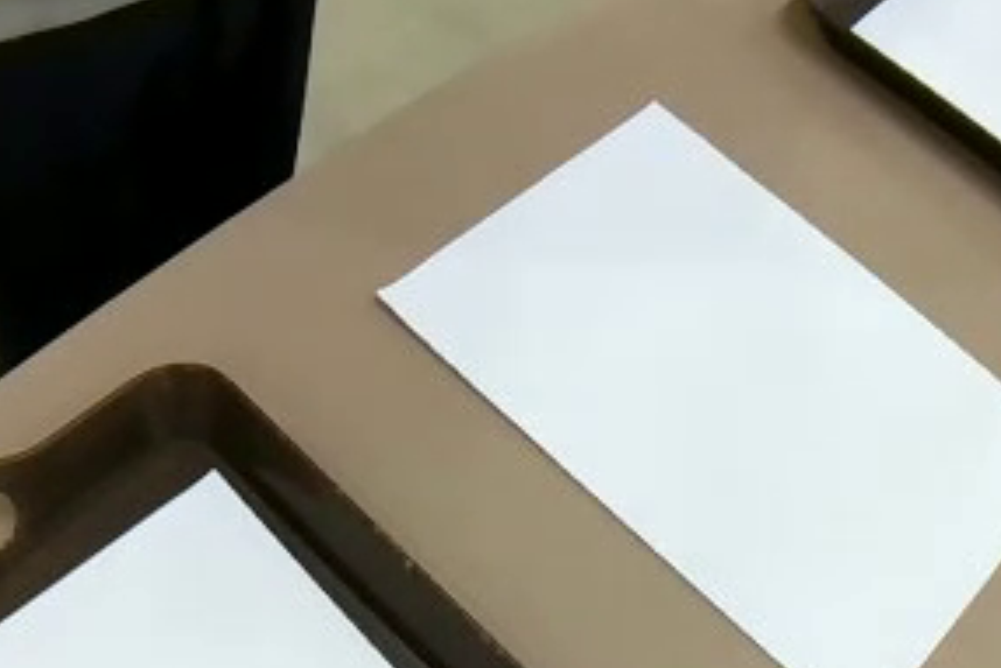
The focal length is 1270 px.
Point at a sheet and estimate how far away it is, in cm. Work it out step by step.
Location: (663, 323)
Edges: (523, 192), (973, 597)
Size in the image = √((973 − 523)² + (597 − 192)²) = 605 px
True size ≈ 29.5 cm
Depth = focal length × true size / size in the image = 1270 × 29.5 / 605 = 61.9 cm
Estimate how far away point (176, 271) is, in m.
0.566
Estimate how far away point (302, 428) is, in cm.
54.2
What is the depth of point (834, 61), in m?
0.712
